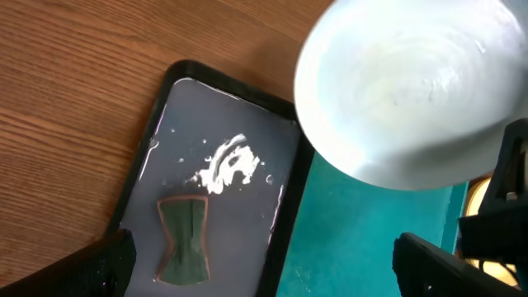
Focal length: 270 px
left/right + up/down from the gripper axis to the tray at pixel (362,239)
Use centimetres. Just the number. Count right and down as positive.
[13.8, 21.1]
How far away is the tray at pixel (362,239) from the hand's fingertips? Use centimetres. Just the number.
33.1
